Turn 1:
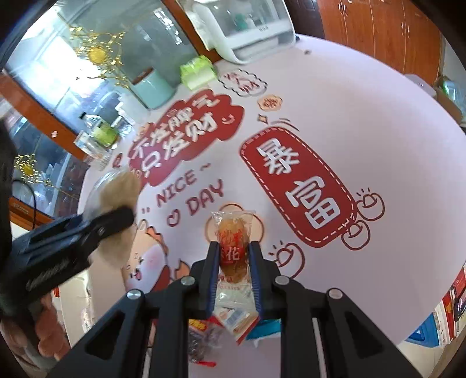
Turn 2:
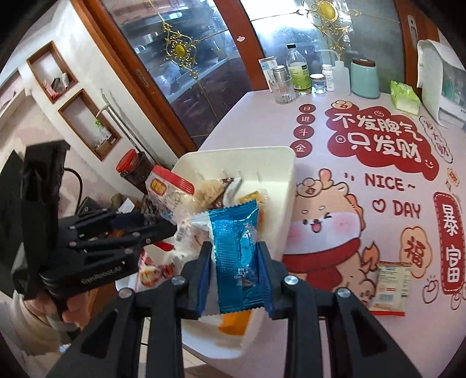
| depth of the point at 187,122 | 108.6 cm |
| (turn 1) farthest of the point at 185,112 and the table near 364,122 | the point at 185,112 |
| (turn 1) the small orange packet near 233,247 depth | 11.3 cm |
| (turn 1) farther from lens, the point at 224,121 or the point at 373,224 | the point at 224,121 |
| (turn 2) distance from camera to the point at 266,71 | 55.2 cm |
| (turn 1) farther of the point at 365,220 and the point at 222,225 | the point at 365,220 |
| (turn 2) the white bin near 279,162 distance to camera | 30.1 cm |
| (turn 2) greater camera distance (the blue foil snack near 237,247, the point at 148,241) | the point at 148,241 |
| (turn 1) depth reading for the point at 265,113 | 30.7 cm |
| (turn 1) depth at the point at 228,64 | 47.7 cm |
